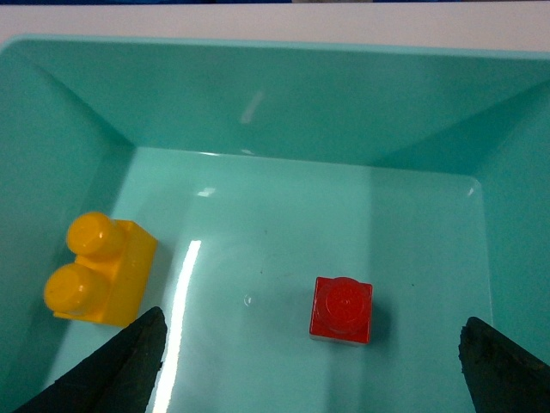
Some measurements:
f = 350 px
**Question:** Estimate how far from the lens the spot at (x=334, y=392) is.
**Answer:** Approximately 19.4 cm

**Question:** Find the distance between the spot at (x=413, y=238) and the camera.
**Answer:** Approximately 22.3 cm

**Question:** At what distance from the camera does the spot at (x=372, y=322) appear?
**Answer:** Approximately 20.7 cm

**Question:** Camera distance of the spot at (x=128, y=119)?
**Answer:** Approximately 23.2 cm

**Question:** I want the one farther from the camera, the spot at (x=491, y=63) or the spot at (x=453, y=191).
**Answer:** The spot at (x=453, y=191)

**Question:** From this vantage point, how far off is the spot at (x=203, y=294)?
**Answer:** Approximately 22.1 cm

